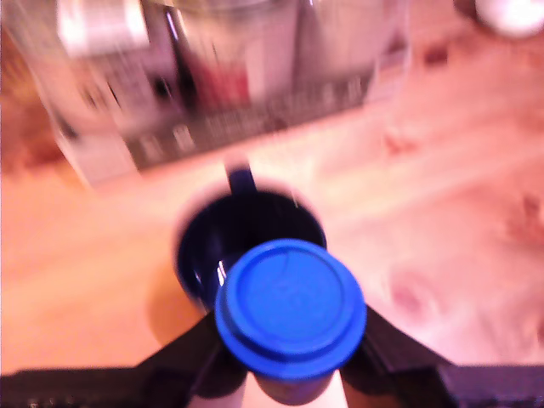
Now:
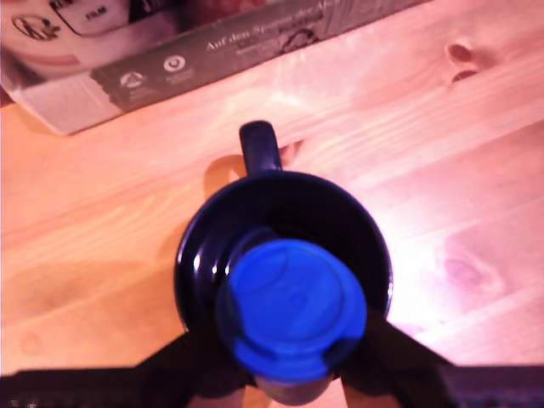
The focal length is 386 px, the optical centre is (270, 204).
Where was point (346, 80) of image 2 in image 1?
[309, 155]
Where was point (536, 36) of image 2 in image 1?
[450, 131]
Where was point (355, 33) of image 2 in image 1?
[314, 122]
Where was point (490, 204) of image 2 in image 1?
[424, 245]
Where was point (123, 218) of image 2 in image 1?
[125, 247]
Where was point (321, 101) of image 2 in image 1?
[290, 168]
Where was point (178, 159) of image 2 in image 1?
[176, 204]
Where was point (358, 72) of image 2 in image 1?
[318, 150]
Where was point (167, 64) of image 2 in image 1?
[176, 131]
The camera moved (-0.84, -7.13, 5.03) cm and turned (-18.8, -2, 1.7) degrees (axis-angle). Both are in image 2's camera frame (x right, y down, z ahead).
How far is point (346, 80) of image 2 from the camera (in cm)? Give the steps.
In image 1: (309, 155)
Lens distortion: small
Without the rotation = (309, 155) rotated by (18.8, 2, -1.7) degrees = (324, 13)
Shift in y = 13 - 80 = -67 px
Pixels from centre = 13 - 204 = -191 px
Depth = (focal length · move down - pixels from centre · move ahead) / shift = (386 · (-7.13) - (-191) · 5.03) / (-67) = (-2752.18 - (-960.73)) / (-67) = -1791.45 / (-67) = 26.7 cm
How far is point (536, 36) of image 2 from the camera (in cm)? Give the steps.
In image 1: (450, 131)
Lens distortion: small
Without the rotation = (450, 131) rotated by (18.8, 2, -1.7) degrees = (488, -24)
Shift in y = -24 - 36 = -60 px
Pixels from centre = -24 - 204 = -228 px
Depth = (focal length · move down - pixels from centre · move ahead) / shift = (386 · (-7.13) - (-228) · 5.03) / (-60) = (-2752.18 - (-1146.84)) / (-60) = -1605.34 / (-60) = 26.8 cm
